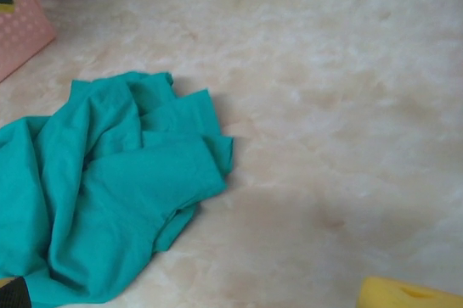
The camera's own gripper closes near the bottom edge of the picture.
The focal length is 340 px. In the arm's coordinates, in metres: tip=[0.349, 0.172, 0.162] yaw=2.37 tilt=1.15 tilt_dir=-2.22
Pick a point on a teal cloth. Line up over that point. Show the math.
Teal cloth: pixel (86, 189)
Going straight down, the gripper lands: below the picture
Error right in the picture ≈ -0.122 m
Error up in the picture ≈ 0.133 m
Picture right, in the arm's axes = (cos(yaw), sin(yaw)) = (cos(2.37), sin(2.37)) = (-0.717, 0.697)
Picture up, in the arm's axes = (-sin(yaw), cos(yaw)) = (-0.697, -0.717)
Move = error right × picture right + error up × picture up = -0.122 × (-0.717, 0.697) + 0.133 × (-0.697, -0.717) = (-0.005, -0.180) m
Target = tip + move = (0.349, 0.172) + (-0.005, -0.180) = (0.344, -0.008) m
Length of the move = √((-0.005)² + (-0.180)²) = 0.180 m
Lined up before moving (within 0.02 m)? 0.180 ≥ 0.02, so no
